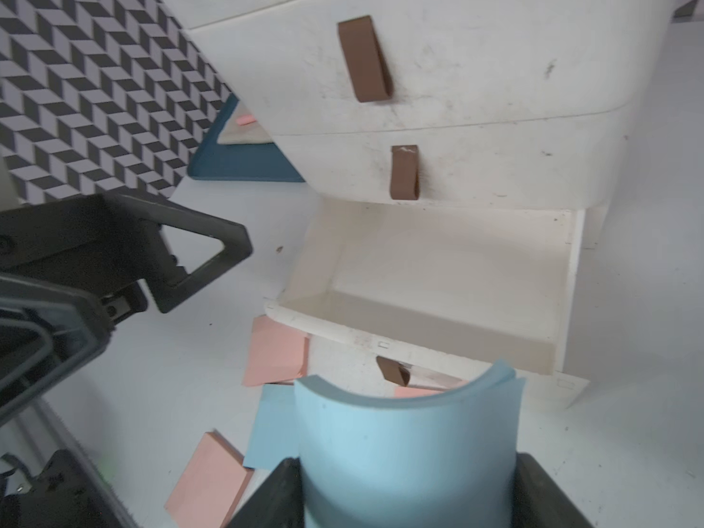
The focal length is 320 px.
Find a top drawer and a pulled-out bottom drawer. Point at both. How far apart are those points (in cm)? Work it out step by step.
Top drawer: at (529, 51), depth ~ 14.6 cm
Pulled-out bottom drawer: at (443, 288), depth ~ 31.0 cm
Offset in the image plane ~ 10.4 cm
Depth offset = 31.0 - 14.6 = 16.4 cm
Distance = sqrt(offset in the image plane**2 + depth offset**2) = sqrt(10.4**2 + 16.4**2) = 19.4 cm
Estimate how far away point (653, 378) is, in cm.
23.2
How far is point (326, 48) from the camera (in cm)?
18.0
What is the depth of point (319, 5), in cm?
16.0
